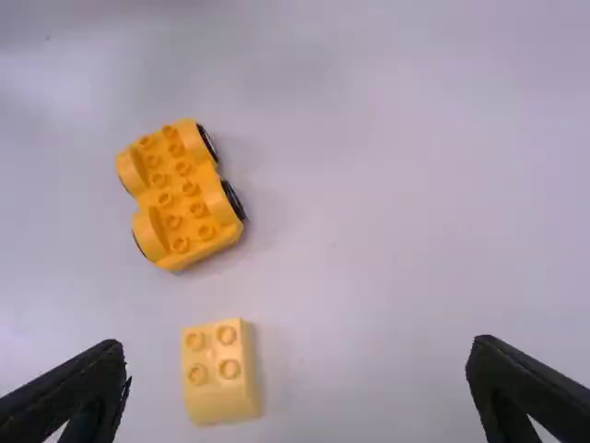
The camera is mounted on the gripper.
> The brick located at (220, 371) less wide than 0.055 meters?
yes
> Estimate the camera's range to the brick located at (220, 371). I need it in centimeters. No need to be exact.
17
